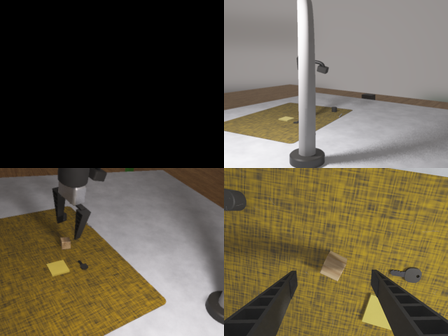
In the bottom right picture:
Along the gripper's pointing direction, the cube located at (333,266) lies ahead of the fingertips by 3.3 centimetres.
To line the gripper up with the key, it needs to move 9.5 centimetres to the right.
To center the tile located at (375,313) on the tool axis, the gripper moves 5.7 centimetres to the right and 7.6 centimetres down.
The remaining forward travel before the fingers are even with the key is 4.0 centimetres.
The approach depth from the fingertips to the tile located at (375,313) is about 4.3 centimetres.
